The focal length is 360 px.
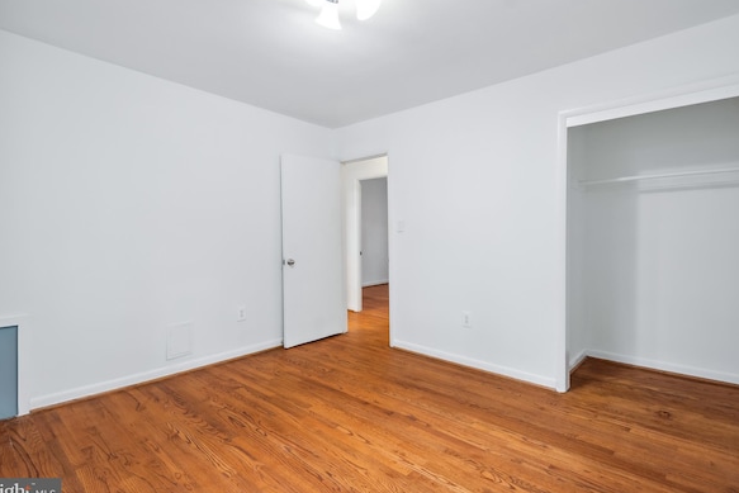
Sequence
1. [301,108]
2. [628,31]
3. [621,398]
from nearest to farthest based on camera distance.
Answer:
[628,31] < [621,398] < [301,108]

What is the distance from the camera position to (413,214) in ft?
12.0

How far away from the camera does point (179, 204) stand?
3.16 metres

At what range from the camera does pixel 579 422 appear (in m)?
2.30

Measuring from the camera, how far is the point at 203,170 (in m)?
3.31

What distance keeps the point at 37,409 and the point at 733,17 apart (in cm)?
503

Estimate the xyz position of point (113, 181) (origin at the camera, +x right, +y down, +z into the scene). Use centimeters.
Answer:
(-195, -50, 281)

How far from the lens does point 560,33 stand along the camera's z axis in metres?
2.24

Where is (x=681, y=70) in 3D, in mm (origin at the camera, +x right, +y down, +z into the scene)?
(1982, -1121, 2226)

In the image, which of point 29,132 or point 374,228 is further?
point 374,228

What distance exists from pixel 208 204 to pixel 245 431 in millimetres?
1980

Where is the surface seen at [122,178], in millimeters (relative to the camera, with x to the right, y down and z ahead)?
(-1908, -534, 2851)

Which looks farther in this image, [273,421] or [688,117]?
[688,117]

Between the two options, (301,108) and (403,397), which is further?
(301,108)

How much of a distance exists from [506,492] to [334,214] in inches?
126

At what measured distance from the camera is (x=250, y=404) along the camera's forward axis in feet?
8.67

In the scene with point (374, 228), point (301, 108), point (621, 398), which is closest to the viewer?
point (621, 398)

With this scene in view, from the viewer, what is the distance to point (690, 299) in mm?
2934

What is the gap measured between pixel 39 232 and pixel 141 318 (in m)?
0.91

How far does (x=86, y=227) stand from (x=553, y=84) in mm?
3637

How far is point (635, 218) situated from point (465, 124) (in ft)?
5.61

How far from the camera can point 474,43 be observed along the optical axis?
7.81 feet

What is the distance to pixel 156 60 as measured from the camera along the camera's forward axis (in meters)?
2.67
